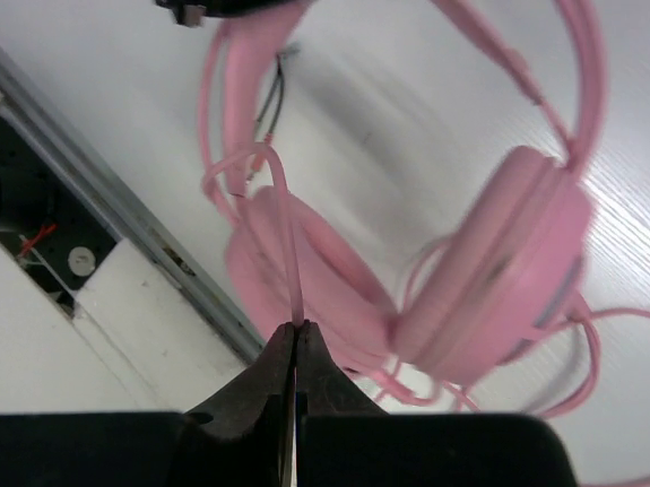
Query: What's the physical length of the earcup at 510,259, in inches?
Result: Approx. 3.6 in
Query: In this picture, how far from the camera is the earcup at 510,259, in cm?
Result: Approx. 16.0 cm
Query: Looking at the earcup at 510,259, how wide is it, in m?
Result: Approx. 0.050 m
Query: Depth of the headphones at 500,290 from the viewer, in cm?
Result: Approx. 16.2 cm
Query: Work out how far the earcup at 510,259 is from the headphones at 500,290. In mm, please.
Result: Approx. 12 mm
